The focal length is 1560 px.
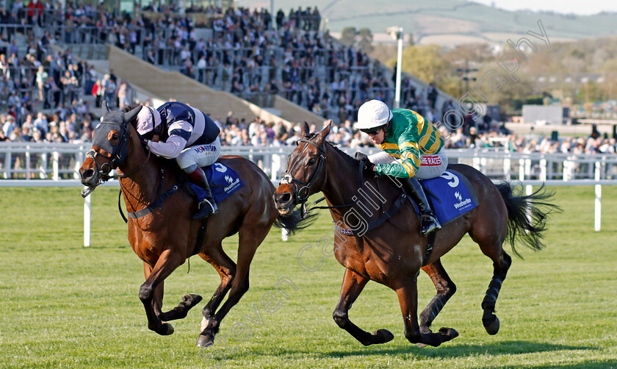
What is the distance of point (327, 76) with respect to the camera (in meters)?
60.1

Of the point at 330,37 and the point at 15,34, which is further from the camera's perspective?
the point at 330,37

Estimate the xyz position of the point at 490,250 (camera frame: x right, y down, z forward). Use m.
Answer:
(1.50, 0.54, 12.91)

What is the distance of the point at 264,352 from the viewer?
1202cm

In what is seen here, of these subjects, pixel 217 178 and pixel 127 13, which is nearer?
pixel 217 178

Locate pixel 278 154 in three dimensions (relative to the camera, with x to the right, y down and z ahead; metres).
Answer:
(-0.50, -0.50, 26.22)

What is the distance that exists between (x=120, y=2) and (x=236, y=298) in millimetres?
48736

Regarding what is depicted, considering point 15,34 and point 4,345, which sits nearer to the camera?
point 4,345

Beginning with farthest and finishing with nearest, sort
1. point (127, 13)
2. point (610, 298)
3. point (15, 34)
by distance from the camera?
point (127, 13) > point (15, 34) > point (610, 298)

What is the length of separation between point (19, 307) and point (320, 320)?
2847 millimetres

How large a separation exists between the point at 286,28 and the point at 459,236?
51477 mm

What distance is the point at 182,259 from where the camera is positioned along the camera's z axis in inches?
462

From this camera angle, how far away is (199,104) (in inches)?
1996

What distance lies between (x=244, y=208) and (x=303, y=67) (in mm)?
45264

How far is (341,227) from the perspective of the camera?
10.6 m

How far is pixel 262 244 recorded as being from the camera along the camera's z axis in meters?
23.2

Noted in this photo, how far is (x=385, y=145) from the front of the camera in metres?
11.4

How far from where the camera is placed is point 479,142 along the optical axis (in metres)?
41.9

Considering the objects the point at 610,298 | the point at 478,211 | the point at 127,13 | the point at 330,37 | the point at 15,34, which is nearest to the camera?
the point at 478,211

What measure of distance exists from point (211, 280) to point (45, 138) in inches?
588

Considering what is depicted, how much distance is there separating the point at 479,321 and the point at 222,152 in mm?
15590

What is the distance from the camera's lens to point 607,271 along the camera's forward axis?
67.4 feet

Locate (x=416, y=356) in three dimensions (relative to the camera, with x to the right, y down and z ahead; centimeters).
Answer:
(84, 135, 1220)
